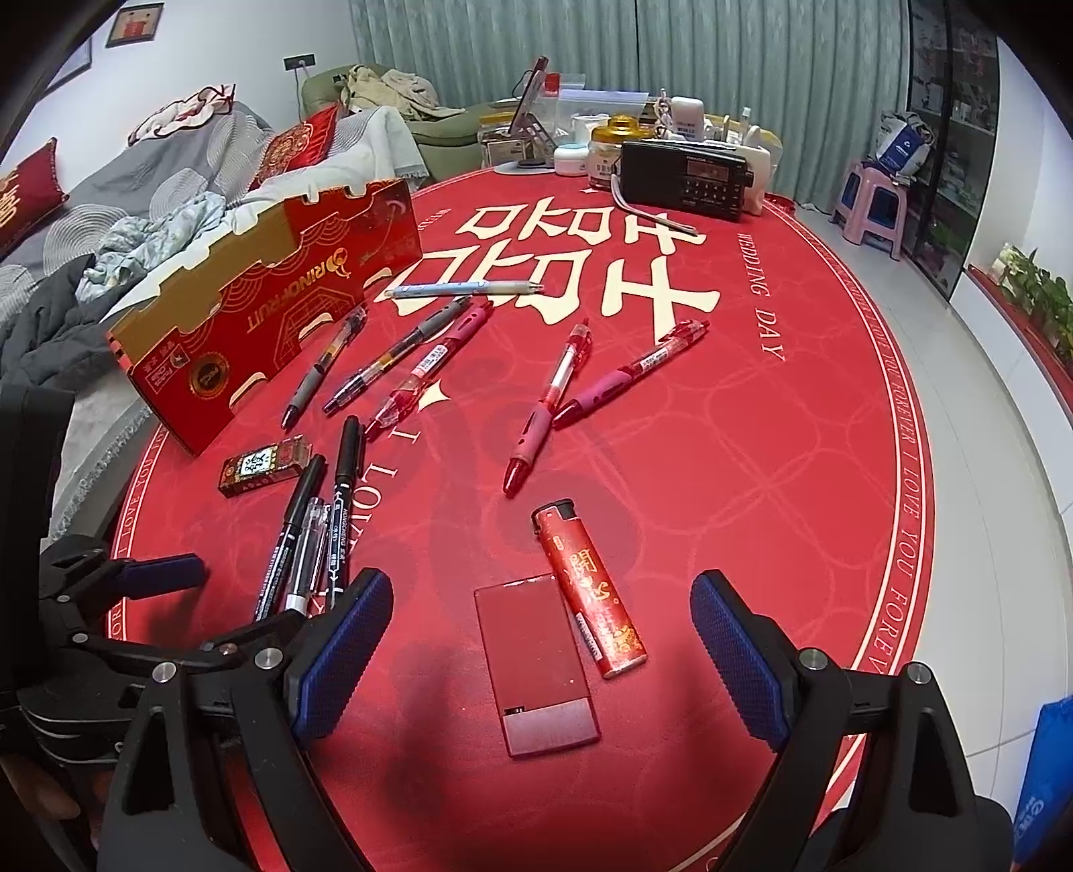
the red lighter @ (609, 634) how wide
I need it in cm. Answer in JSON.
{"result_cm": 1.9}

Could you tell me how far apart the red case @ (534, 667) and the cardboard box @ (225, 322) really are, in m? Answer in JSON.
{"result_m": 0.292}

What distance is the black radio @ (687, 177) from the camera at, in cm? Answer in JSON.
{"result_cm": 39.0}

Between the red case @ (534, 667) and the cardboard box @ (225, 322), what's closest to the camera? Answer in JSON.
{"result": "red case"}

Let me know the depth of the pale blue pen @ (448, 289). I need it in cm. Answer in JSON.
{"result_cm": 31.2}

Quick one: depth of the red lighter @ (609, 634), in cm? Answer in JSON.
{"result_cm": 14.3}

